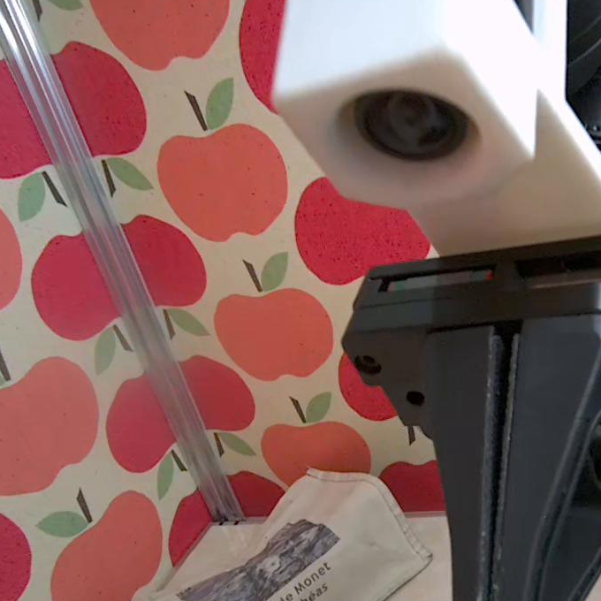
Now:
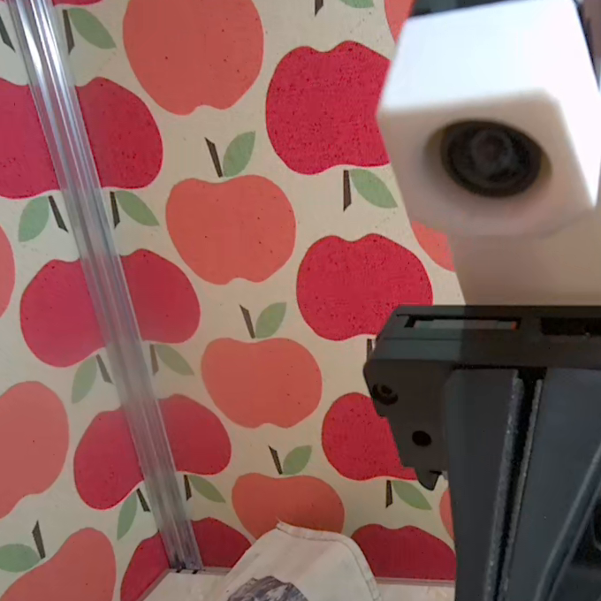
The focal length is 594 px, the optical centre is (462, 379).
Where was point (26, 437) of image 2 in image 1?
[57, 411]
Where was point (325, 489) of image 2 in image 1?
[349, 432]
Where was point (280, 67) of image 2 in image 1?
[248, 4]
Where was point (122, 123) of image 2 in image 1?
[101, 87]
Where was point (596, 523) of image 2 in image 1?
moved
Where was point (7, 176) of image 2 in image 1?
out of view
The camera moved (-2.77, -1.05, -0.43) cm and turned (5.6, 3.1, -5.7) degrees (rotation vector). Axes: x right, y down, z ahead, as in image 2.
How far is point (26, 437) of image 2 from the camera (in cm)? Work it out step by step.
Same point in image 1: (57, 411)
Lens distortion: small
Without the rotation = (57, 411) rotated by (-5.6, -3.1, 5.7) degrees = (1, 428)
Parallax in x = 1 - 26 = -25 px
Pixels from centre = 1 - 462 = -461 px
Depth = (focal length × move right - pixels from centre × move ahead) / parallax = (594 × (-2.77) - (-461) × (-0.43)) / (-25) = (-1645.38 - 198.23) / (-25) = -1843.61 / (-25) = 73.7 cm
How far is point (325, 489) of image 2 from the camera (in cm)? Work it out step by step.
Same point in image 1: (349, 432)
Lens distortion: small, but non-square pixels can throw off triangulation
Depth by eye ≈ 90.2 cm
